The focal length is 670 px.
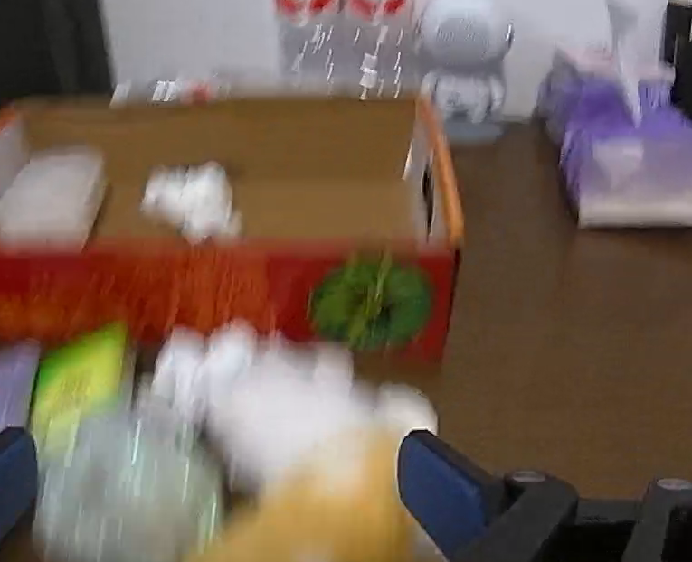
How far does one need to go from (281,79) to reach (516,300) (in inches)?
13.90

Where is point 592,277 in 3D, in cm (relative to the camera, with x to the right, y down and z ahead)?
(15.4, -0.2, 40.1)

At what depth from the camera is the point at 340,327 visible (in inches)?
12.61

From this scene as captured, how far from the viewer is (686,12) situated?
55.2 centimetres

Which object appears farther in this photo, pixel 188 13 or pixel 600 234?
pixel 188 13

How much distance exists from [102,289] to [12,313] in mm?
59

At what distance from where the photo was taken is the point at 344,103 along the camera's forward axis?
1.585 ft

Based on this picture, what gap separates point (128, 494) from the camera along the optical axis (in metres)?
0.196

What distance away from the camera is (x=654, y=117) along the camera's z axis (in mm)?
416

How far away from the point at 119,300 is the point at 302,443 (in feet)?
0.458

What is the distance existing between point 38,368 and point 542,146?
45.8 centimetres

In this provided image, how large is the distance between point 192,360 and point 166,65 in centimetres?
45.0

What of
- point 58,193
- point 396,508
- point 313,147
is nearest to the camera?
point 396,508

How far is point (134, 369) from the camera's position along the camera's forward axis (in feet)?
1.070

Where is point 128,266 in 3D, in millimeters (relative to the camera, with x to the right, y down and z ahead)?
(-101, -7, 302)

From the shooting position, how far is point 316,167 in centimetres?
50.8

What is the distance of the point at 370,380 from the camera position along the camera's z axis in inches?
12.81

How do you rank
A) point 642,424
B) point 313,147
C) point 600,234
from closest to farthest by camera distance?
1. point 642,424
2. point 600,234
3. point 313,147

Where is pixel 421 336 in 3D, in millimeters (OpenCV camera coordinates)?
(36, 26, 323)

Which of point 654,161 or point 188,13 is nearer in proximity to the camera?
point 654,161

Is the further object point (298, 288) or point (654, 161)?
point (654, 161)

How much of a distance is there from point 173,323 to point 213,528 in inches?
5.55

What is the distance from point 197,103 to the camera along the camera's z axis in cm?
48.4
